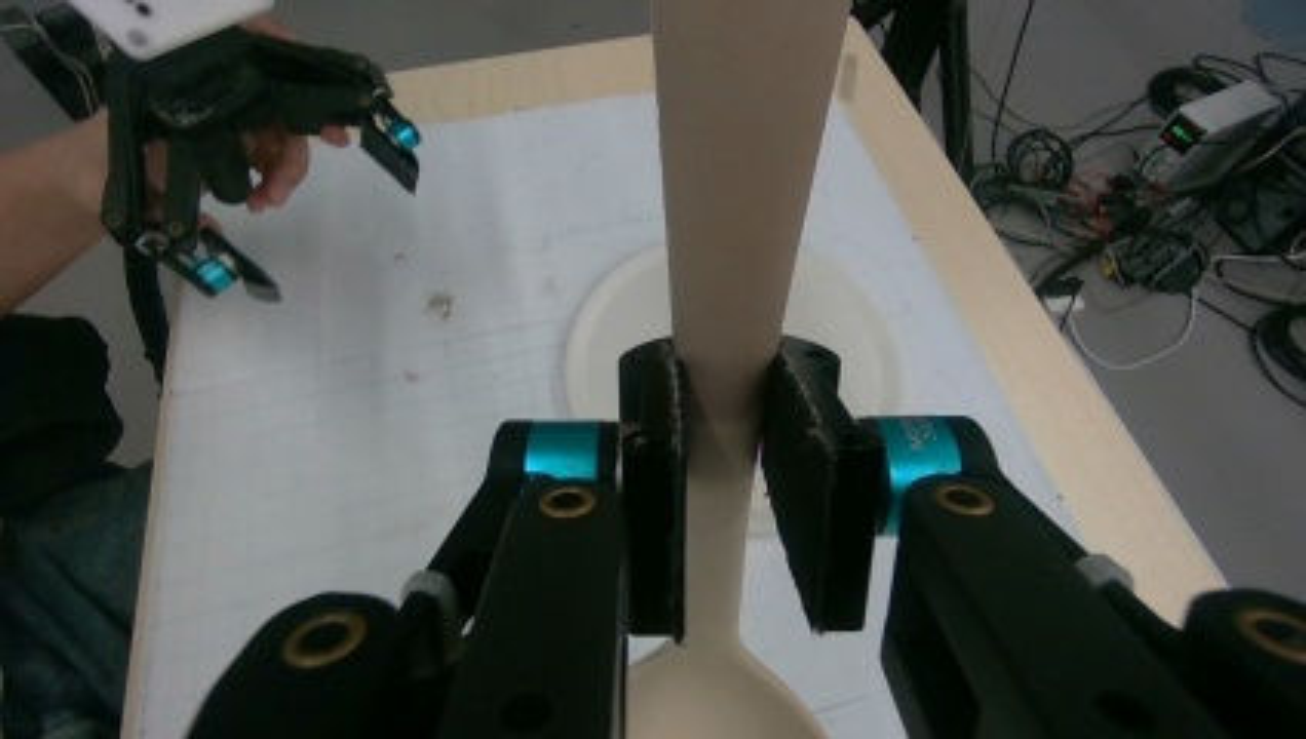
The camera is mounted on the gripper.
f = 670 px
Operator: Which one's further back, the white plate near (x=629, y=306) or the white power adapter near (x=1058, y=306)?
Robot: The white power adapter
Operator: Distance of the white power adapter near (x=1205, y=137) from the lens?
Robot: 1.253 m
